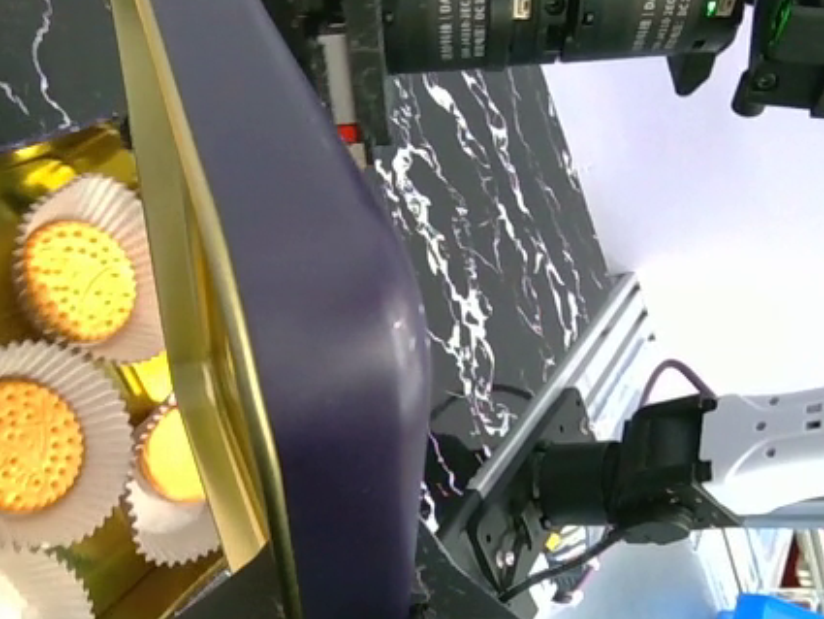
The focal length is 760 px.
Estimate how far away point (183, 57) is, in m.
0.074
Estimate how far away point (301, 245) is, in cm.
6.4
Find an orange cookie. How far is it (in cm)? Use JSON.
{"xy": [12, 433], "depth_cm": 27.0}
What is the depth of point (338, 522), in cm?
7.2
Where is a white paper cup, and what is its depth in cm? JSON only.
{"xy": [61, 369], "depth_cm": 28.5}
